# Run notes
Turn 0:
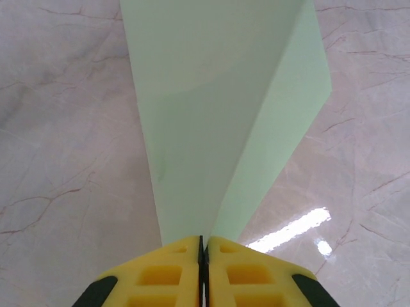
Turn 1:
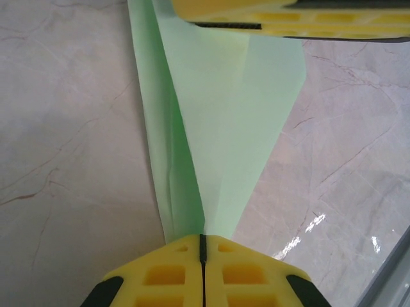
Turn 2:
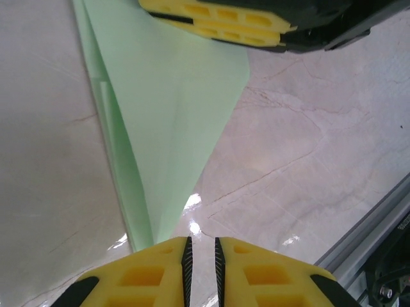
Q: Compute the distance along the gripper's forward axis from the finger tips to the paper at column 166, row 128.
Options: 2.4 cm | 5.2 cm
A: 5.2 cm
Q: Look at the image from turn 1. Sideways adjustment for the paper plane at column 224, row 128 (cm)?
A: right by 0.9 cm
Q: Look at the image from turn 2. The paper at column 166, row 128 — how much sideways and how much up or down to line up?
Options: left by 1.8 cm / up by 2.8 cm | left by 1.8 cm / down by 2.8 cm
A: left by 1.8 cm / up by 2.8 cm
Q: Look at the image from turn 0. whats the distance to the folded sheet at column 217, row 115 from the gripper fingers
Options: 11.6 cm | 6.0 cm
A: 6.0 cm
